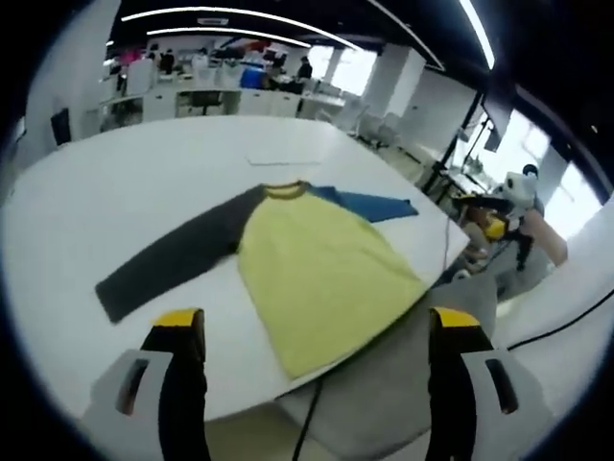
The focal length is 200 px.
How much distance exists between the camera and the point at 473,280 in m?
0.35

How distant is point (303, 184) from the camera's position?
0.58 meters

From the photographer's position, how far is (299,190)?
0.56 metres

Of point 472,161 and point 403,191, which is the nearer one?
point 403,191

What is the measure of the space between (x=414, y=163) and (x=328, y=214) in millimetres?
4822

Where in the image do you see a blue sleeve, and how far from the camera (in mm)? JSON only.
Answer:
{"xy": [374, 204], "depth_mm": 640}

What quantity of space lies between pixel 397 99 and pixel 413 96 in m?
1.06

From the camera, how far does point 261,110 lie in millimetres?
2187

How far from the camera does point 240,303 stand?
0.947ft

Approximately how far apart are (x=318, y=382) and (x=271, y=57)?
5.83m

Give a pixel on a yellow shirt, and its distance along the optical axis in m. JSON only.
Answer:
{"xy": [321, 274], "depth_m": 0.380}

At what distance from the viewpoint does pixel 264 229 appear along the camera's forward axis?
421mm

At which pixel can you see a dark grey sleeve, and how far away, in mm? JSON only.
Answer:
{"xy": [168, 259], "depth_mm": 291}

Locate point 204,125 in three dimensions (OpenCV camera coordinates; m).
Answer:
(-0.523, -0.470, 0.776)

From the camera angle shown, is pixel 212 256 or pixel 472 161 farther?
pixel 472 161

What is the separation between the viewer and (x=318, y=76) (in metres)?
5.51

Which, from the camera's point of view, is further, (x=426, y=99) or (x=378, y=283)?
(x=426, y=99)

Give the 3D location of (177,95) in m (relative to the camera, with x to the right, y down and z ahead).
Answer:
(-1.595, -1.497, 1.591)

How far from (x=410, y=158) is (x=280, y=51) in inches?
173.49

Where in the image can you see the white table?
(125,182)

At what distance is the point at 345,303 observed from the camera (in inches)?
13.63
